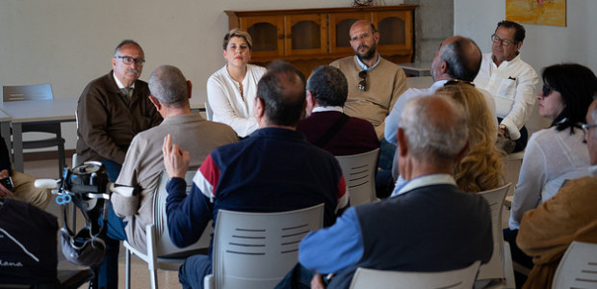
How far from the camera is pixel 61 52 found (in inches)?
282

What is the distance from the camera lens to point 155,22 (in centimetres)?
752

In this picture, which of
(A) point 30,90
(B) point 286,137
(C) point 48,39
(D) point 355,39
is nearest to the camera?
(B) point 286,137

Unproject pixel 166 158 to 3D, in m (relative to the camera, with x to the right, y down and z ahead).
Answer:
(-0.47, 0.05, 2.36)

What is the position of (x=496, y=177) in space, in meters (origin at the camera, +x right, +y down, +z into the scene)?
(0.74, 0.12, 2.46)

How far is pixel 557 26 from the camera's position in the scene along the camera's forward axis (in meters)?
6.38

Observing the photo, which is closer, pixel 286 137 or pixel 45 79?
pixel 286 137

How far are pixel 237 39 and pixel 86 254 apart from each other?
2.51 meters

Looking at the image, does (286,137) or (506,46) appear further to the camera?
(506,46)

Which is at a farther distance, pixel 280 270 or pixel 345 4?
pixel 345 4

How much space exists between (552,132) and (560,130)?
1.6 inches

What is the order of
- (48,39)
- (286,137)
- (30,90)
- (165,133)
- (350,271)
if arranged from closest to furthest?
(350,271) < (286,137) < (165,133) < (30,90) < (48,39)

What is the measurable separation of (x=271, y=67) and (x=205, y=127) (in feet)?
2.09

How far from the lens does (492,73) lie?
4918mm

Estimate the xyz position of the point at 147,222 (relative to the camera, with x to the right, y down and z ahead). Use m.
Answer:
(-0.64, 0.33, 2.80)

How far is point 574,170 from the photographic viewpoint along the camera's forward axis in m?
2.55

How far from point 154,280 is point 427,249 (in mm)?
1618

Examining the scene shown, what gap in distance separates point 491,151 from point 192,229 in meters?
1.13

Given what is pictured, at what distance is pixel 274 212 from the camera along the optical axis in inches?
83.0

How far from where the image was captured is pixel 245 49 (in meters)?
4.43

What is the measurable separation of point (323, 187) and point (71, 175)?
0.80m

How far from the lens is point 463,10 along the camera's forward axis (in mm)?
8094

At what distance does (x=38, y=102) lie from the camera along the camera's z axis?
5344 millimetres
